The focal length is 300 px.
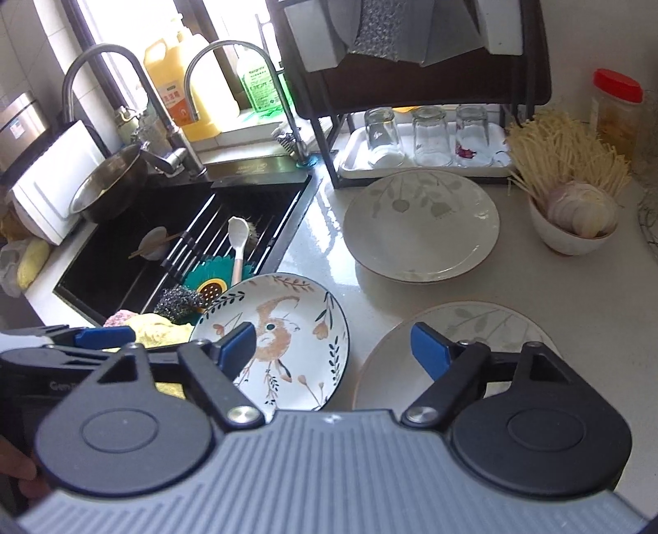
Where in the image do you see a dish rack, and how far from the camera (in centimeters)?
(411,86), 39.5 centimeters

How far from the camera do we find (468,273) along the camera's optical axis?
0.316 m

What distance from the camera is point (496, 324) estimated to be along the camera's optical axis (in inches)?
9.54

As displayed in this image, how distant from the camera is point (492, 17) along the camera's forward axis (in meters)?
0.225

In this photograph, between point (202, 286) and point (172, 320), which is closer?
point (172, 320)

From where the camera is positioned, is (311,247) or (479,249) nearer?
(479,249)

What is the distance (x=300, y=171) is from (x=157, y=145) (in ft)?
1.275

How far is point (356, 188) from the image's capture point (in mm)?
463

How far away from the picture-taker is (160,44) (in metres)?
0.515

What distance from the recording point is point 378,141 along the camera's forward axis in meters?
0.476

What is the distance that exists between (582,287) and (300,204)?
0.415m

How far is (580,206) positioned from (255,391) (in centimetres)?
37.5

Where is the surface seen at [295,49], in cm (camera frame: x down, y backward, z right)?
(-25.2, -31.5, -4.7)

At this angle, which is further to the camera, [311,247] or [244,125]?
[244,125]

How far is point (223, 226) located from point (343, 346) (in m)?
0.459

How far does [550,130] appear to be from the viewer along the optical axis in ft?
0.843

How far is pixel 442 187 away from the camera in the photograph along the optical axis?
0.389 m

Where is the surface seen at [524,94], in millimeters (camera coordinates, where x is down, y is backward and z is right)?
(-227, -330, 276)
